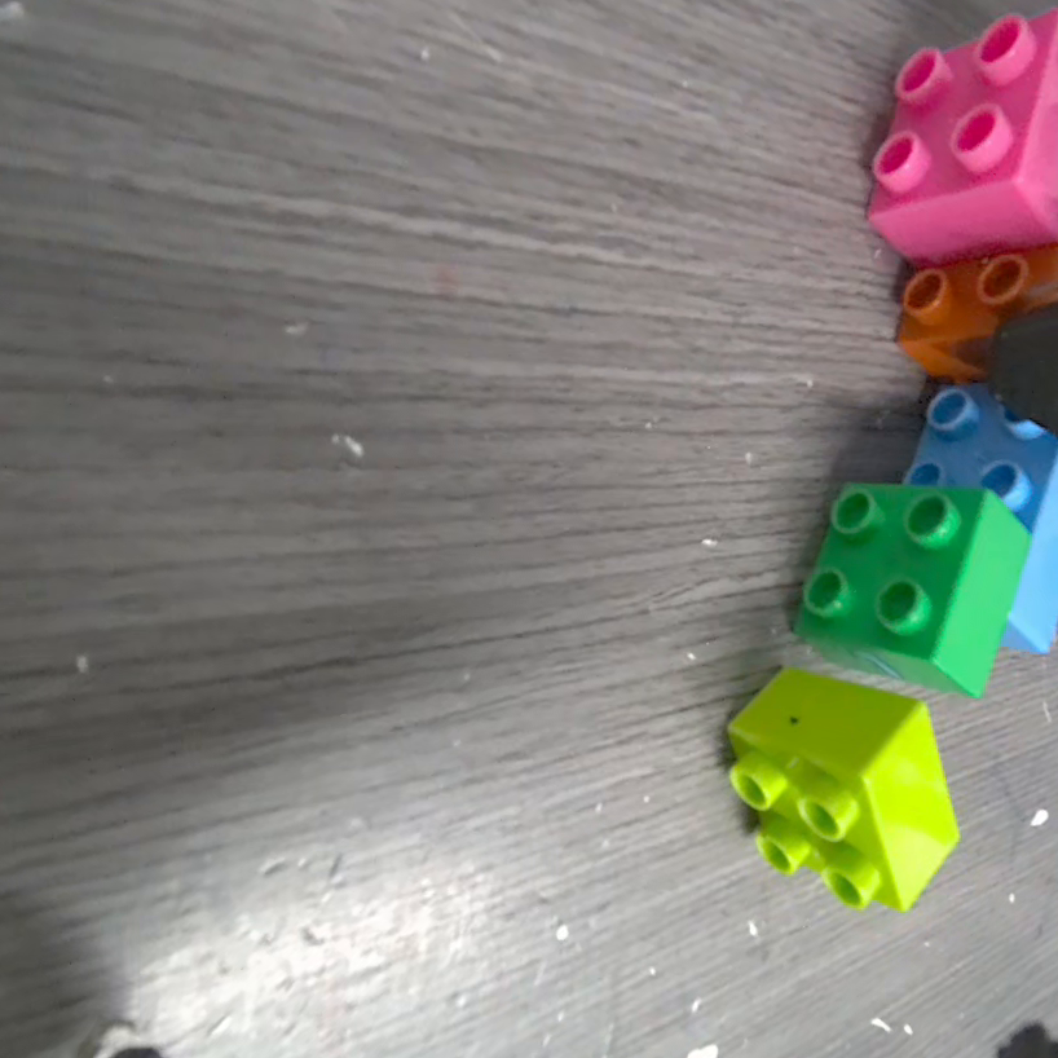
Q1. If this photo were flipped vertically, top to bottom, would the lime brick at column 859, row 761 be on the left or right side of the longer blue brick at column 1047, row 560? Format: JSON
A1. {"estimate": "left"}

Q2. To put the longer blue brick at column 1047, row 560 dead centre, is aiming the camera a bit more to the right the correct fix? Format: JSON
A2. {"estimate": "yes"}

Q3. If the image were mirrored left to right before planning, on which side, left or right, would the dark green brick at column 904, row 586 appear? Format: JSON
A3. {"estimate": "left"}

